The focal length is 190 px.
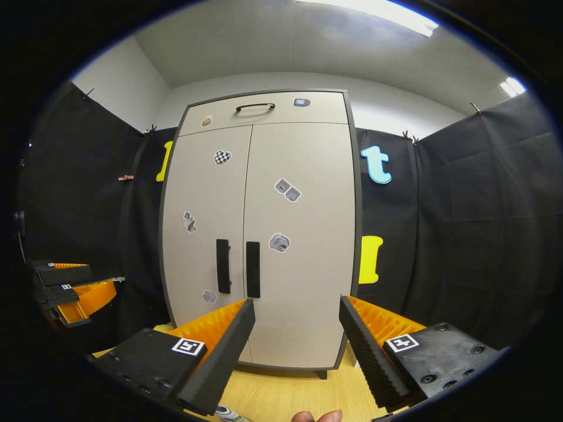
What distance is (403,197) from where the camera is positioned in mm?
1010

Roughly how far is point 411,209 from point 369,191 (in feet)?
1.09

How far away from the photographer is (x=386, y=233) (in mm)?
998

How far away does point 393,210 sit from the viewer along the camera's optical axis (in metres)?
1.01

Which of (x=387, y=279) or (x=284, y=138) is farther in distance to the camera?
(x=387, y=279)

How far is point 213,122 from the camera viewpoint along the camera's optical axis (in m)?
0.48

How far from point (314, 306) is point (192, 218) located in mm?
373

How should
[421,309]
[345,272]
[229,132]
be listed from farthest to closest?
[421,309] → [229,132] → [345,272]

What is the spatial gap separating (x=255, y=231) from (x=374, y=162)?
0.99 metres

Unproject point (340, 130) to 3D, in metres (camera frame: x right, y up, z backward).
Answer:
(0.148, 0.234, -0.425)

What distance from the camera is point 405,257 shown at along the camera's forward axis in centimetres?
96.5

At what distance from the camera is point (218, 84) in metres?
1.50

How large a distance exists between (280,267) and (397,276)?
98.5 centimetres

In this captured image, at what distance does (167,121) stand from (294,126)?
5.396 feet

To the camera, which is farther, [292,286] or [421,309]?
[421,309]

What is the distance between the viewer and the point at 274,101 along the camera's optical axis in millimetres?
474

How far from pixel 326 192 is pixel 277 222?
0.13 m

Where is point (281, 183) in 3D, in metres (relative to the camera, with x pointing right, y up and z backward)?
(-0.001, 0.069, -0.414)

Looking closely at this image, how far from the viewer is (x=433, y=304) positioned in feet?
2.25

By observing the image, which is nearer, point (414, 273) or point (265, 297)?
point (265, 297)

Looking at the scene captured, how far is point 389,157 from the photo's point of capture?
3.472ft

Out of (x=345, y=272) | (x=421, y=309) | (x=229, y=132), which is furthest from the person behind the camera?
(x=421, y=309)

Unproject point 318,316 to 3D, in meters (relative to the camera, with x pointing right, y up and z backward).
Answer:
(0.082, -0.276, -0.363)
